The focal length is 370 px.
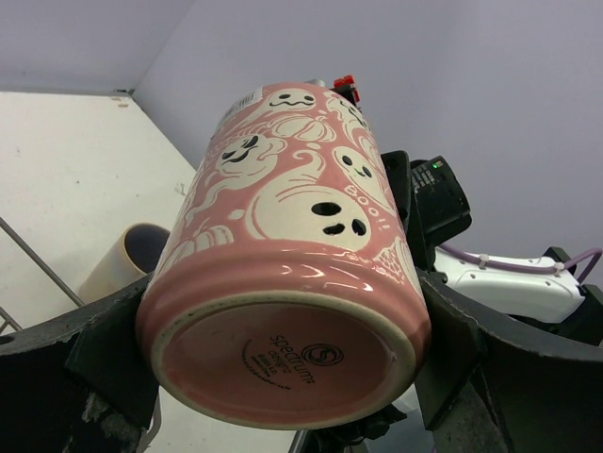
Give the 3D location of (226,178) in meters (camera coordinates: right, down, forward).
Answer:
(-0.024, -0.015, 0.108)

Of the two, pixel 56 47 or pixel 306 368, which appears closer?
pixel 306 368

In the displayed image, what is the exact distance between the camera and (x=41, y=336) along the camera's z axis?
0.078m

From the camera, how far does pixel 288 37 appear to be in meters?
0.739

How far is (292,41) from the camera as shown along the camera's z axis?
0.739 meters

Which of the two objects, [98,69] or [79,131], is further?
[98,69]

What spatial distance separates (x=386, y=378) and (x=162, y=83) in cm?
91.5

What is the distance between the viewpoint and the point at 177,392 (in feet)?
0.352

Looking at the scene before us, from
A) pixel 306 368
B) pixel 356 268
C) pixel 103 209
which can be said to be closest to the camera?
pixel 356 268

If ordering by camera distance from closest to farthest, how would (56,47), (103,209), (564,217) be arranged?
(103,209), (56,47), (564,217)

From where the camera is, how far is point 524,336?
78 mm

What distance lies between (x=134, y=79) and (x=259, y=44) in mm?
313

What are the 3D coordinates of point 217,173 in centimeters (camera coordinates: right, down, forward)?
(-2.8, -1.7, 11.4)

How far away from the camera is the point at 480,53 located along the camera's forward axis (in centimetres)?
64.2

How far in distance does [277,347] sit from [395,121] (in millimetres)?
690

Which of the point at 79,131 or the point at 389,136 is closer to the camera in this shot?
the point at 79,131

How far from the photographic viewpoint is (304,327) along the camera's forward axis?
0.093 metres

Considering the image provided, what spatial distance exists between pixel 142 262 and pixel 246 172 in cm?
39.6

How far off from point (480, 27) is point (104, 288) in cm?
71.1

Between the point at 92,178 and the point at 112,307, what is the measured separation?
58.5 cm

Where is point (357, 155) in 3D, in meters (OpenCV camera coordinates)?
(0.017, -0.025, 0.125)

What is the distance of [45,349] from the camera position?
0.233ft

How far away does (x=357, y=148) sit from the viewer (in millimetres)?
130
